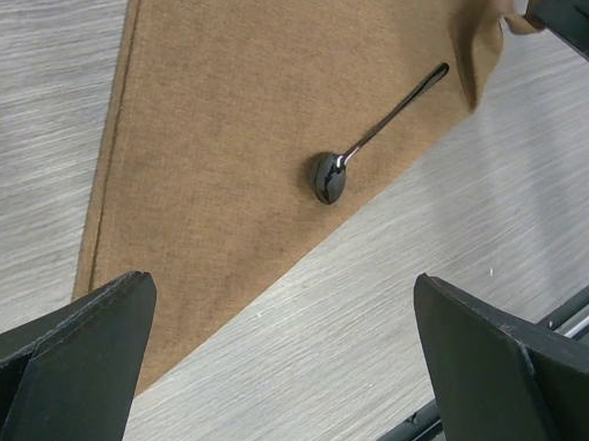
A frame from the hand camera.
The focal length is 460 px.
How far into the scene is the point at (212, 161), counting from the camera (cm)? Reply in plain English.
=> About 34.2 cm.
Given the point at (548, 26) and the point at (45, 152), return the one closer to the camera. Reply in plain English.
=> The point at (45, 152) is the nearer one.
The point at (508, 332) and the point at (227, 130): which of them is farther from the lens? Reply in plain English.
=> The point at (227, 130) is more distant.
What's the z-distance of the point at (305, 234) from the camera (cm)? Reply in plain English.
=> I'd say 38.1 cm.
